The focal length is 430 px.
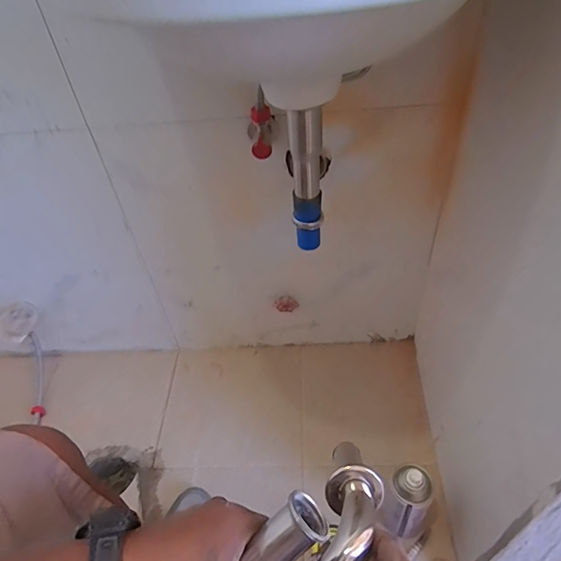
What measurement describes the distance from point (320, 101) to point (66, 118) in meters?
0.43

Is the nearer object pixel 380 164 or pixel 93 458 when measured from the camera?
pixel 380 164

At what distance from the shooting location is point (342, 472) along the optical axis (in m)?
0.44

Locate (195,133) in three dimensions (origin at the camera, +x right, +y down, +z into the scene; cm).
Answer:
(-13.3, -22.8, 67.3)

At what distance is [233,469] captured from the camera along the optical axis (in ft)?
2.80

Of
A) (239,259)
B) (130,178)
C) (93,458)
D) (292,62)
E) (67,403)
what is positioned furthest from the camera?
(67,403)

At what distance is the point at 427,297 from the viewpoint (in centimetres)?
86.5

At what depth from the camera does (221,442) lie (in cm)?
89.5

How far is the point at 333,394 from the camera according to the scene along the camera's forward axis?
2.983 feet

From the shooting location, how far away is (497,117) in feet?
2.03

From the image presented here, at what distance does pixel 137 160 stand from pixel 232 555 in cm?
59.1

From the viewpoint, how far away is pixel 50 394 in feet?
3.35

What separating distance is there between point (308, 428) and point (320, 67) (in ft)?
2.29

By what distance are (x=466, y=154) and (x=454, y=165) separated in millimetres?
25

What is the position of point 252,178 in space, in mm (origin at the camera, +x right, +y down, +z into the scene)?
(-46, -169, 714)

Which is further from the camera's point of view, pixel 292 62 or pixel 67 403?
pixel 67 403

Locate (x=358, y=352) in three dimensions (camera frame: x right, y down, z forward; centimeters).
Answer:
(17.4, 16.0, 96.1)

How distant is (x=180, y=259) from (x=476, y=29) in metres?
0.61

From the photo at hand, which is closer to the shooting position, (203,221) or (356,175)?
(356,175)

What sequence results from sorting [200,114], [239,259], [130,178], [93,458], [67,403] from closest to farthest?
1. [200,114]
2. [130,178]
3. [239,259]
4. [93,458]
5. [67,403]

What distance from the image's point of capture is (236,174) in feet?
2.35

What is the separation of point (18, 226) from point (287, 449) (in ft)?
2.24

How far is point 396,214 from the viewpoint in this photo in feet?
2.50
